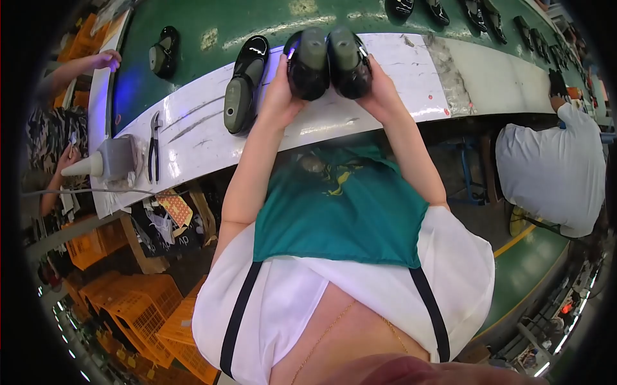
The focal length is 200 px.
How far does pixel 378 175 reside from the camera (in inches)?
15.20

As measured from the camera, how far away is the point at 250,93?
0.323 metres

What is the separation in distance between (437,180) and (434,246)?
0.151 meters

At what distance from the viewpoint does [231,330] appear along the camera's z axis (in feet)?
0.512

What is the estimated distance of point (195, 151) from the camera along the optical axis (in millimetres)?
392

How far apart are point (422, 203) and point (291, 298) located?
0.783 feet

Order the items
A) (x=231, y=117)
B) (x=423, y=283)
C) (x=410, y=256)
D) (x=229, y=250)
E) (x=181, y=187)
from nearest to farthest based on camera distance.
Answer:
1. (x=423, y=283)
2. (x=410, y=256)
3. (x=229, y=250)
4. (x=231, y=117)
5. (x=181, y=187)

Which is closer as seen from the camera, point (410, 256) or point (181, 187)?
point (410, 256)

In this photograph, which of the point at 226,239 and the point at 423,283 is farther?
the point at 226,239

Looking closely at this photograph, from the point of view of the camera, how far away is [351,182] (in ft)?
1.165

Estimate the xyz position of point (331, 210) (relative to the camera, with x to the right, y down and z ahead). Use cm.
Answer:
(1.4, 3.1, 30.3)

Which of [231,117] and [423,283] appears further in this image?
[231,117]

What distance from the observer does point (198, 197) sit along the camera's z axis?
2.107 ft

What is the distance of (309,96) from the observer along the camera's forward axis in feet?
0.908

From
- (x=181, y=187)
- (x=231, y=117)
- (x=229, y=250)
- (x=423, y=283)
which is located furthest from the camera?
(x=181, y=187)

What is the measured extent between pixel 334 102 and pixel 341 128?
6.8 cm

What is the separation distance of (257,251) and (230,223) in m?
0.121

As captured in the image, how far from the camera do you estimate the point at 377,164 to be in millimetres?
450

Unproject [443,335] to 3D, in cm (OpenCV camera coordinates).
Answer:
(12.3, 14.7, 12.7)

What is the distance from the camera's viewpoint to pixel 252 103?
33.2 centimetres

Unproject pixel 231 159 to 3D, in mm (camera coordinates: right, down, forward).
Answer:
(-200, -67, 399)

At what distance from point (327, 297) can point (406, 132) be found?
0.275 m

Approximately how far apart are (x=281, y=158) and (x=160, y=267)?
2.801 feet
